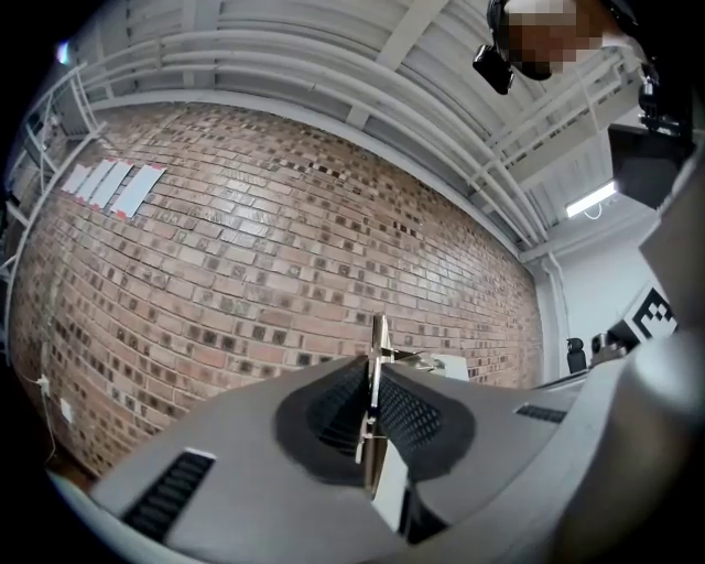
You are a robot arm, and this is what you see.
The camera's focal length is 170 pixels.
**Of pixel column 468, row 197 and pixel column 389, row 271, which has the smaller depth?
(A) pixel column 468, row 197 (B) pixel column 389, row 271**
B

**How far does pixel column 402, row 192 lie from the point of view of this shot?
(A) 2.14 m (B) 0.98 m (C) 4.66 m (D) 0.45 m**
B

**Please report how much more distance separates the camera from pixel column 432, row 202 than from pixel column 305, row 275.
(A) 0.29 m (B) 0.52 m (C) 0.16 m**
B

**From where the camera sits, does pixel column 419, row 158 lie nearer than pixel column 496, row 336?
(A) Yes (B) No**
B

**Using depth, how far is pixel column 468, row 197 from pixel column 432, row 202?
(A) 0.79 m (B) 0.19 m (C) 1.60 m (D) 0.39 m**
A

